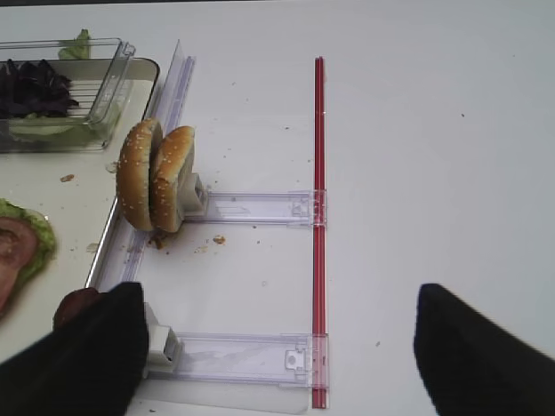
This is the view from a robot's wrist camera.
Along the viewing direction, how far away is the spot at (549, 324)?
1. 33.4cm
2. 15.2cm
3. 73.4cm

1

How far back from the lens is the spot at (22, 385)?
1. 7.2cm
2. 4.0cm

1

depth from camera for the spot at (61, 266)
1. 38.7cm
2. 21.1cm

1

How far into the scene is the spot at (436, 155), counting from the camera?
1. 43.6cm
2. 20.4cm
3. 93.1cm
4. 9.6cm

1

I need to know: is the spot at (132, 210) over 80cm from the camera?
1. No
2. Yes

1

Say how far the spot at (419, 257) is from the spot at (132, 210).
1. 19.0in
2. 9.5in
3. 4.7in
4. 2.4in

2

